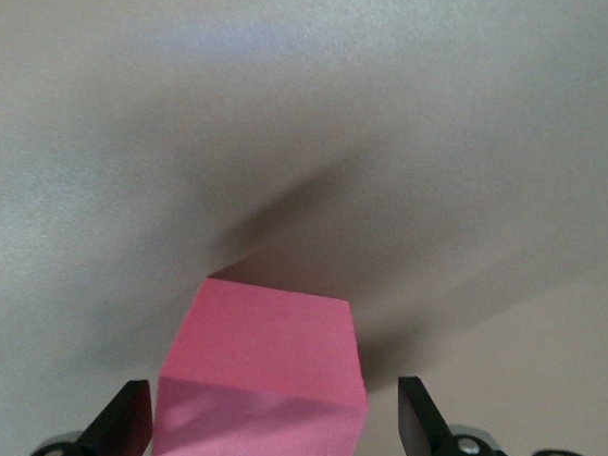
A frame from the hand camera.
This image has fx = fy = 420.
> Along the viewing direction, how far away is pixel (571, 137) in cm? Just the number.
14.6
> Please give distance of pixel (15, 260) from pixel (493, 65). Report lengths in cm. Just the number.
19.1
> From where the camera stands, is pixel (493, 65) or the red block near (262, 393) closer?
red block near (262, 393)
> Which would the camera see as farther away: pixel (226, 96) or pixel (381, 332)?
pixel (381, 332)
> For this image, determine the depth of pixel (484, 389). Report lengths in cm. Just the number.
18.6
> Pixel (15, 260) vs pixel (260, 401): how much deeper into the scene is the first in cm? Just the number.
5.1
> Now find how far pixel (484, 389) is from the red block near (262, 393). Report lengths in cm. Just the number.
12.0
